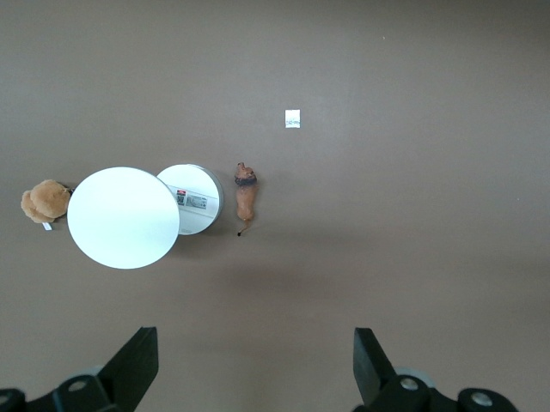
If you stretched a string from the spot at pixel [238, 250] straight to the spot at pixel [481, 141], how long would it be? Answer in millimetres.
About 455 mm
Find the distance between the spot at pixel [323, 76] and the spot at pixel [268, 212]. Answer in millimetres.
About 244 mm
How far off is the spot at pixel [481, 141] from whoever took this picture? Answer in millimetres.
About 557 mm
How far does the spot at pixel [238, 250] lie from the point of view of this shot? Answer in millimetres.
About 592 mm
What distance is the spot at pixel [365, 178] from the camera at? Answer in millimetres.
About 570 mm
Report the depth value at the spot at pixel [528, 142]. Answer in millimetres.
About 556 mm
please estimate depth for the spot at pixel [323, 76]
Answer in millimetres.
About 546 mm
In the actual world, the spot at pixel [365, 178] is how far from the spot at pixel [528, 142]? Answer in millimetres.
About 280 mm
